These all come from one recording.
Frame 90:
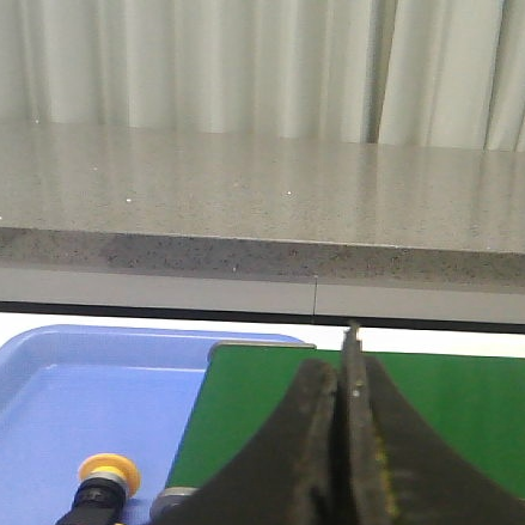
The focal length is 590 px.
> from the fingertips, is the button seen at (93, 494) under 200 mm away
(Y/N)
N
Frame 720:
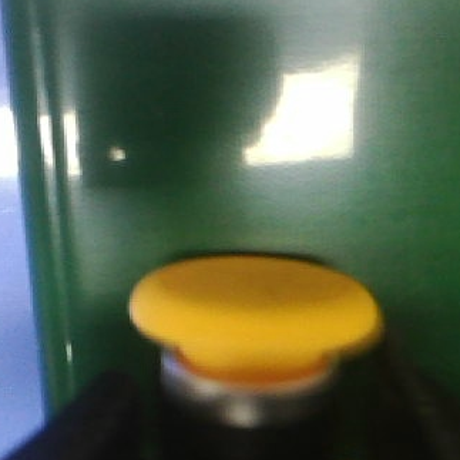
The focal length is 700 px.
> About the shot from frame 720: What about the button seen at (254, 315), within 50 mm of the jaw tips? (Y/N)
Y
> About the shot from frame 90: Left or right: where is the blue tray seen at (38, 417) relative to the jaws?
left
